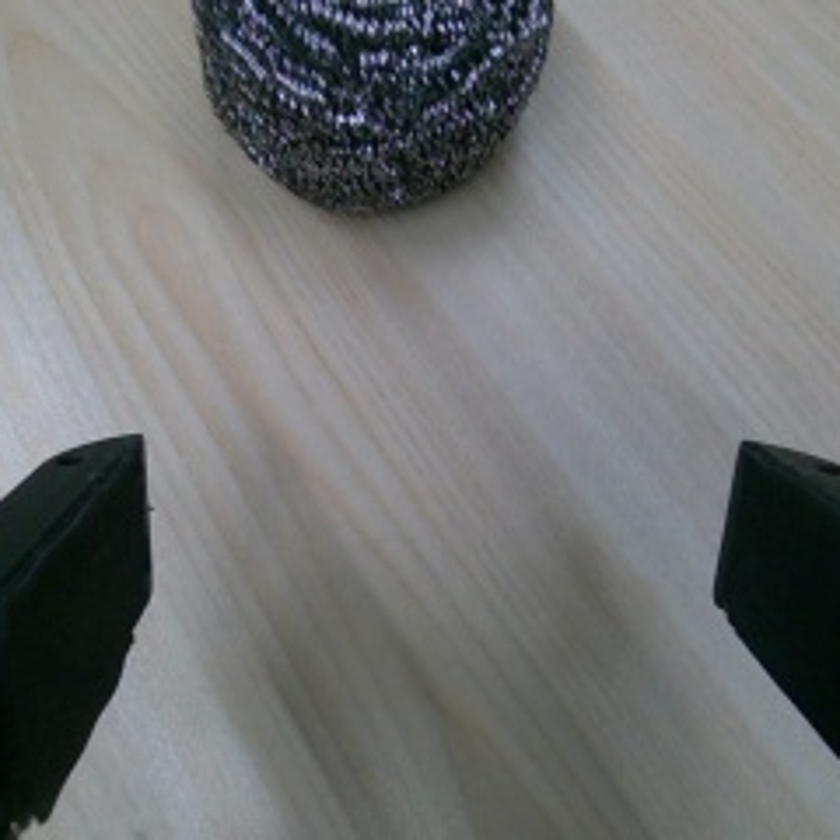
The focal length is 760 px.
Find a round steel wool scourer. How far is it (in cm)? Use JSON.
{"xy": [369, 92], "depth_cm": 11.4}
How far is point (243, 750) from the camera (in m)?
0.123
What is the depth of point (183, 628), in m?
0.128
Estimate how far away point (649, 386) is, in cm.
13.4
